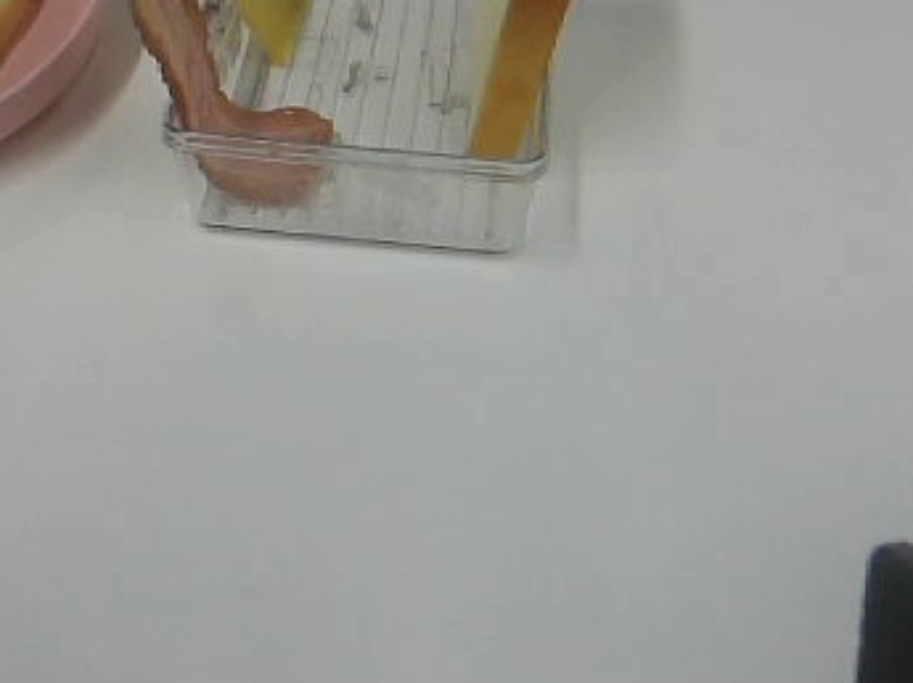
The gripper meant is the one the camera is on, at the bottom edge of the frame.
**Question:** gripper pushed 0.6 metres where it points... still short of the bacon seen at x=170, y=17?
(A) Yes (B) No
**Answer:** (B)

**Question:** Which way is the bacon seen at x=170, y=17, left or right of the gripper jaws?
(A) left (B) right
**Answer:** (A)

